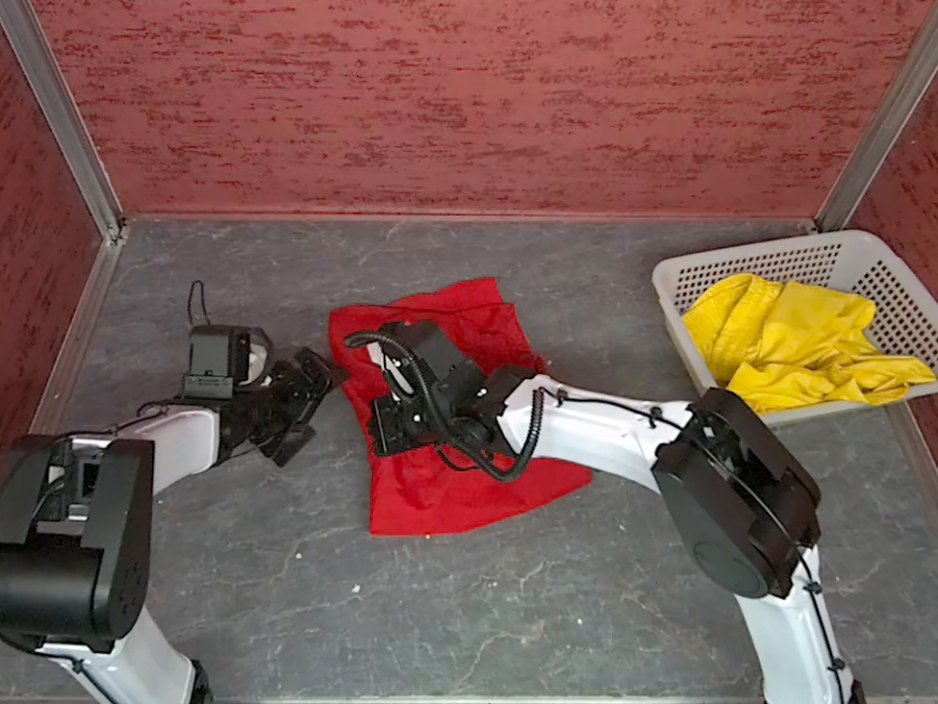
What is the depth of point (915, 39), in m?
1.022
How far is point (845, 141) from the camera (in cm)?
115.8
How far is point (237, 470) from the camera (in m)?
0.957
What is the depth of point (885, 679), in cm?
81.8
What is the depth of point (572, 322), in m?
1.113
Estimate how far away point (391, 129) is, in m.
1.128
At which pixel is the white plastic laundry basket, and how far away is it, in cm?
(906, 317), 103.8 cm
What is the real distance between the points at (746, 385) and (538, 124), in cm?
48.0
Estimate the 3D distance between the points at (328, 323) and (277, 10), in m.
0.431
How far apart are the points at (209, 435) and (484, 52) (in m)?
0.638
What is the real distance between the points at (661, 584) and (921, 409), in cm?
49.7
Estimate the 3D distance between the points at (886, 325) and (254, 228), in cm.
95.8
